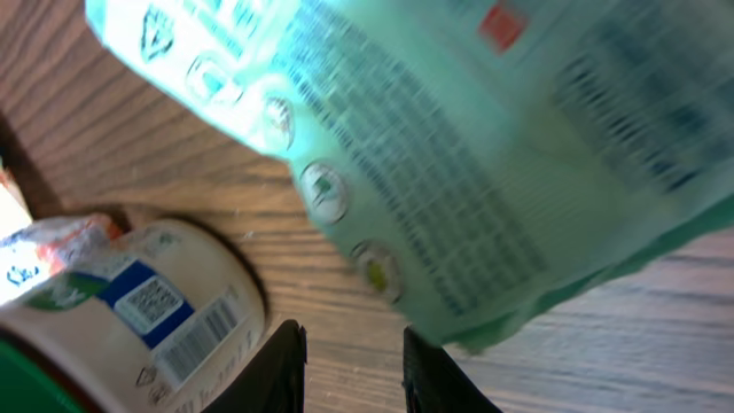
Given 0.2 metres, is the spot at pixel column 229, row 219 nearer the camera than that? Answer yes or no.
yes

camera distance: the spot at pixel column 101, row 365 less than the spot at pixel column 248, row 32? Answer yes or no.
no

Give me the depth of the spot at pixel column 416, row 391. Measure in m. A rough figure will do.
0.08

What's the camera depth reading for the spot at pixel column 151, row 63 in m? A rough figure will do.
0.08

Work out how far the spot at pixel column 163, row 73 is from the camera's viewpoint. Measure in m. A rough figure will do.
0.08

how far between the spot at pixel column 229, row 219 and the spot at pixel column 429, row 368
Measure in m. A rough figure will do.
0.09

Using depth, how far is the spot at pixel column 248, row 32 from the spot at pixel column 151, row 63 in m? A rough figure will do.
0.03

